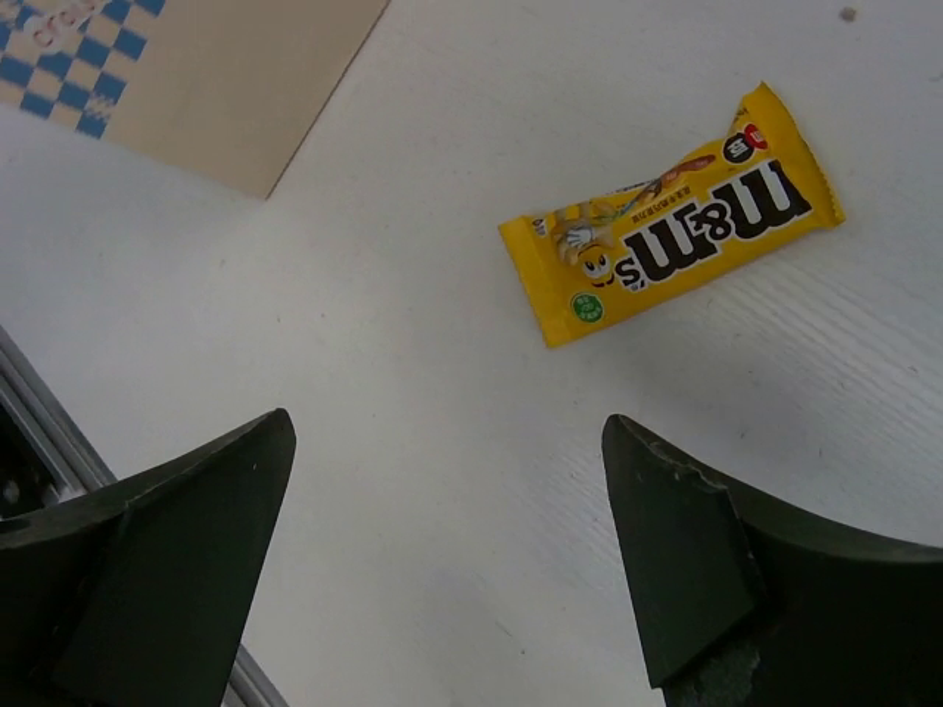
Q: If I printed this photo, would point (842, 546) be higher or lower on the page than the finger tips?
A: Lower
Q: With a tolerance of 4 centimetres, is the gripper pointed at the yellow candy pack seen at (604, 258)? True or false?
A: False
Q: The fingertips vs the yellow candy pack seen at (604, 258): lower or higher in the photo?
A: Lower
